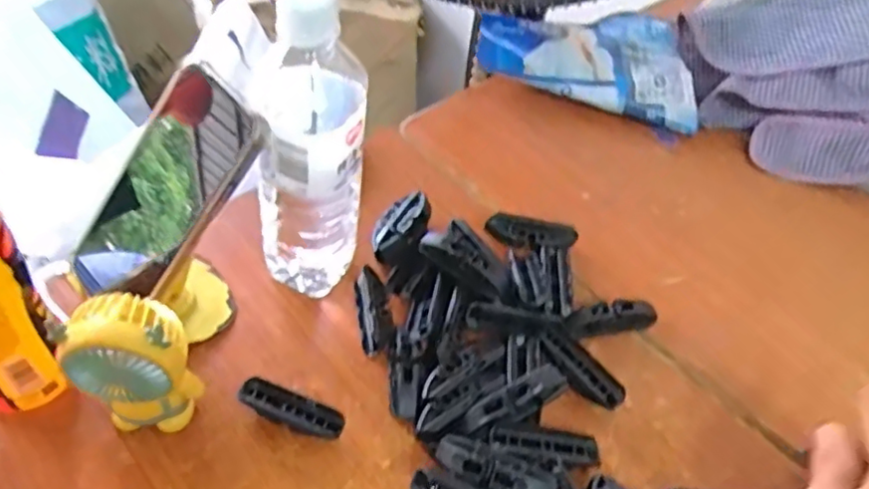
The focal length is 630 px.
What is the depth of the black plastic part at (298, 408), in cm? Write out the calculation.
Edges: (239, 388), (342, 431)
Physical span: about 7.3 cm
Span in pixels = sqrt((342 - 239)^2 + (431 - 388)^2) = 112 px
Distance from the camera = focal length * physical span / span in pixels = 630 * 7.3 / 112 = 41.1 cm
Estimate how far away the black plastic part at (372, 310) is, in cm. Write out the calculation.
Edges: (367, 264), (381, 354)
Physical span: about 6.7 cm
Span in pixels = sqrt((381 - 367)^2 + (354 - 264)^2) = 91 px
Distance from the camera = focal length * physical span / span in pixels = 630 * 6.7 / 91 = 46.4 cm
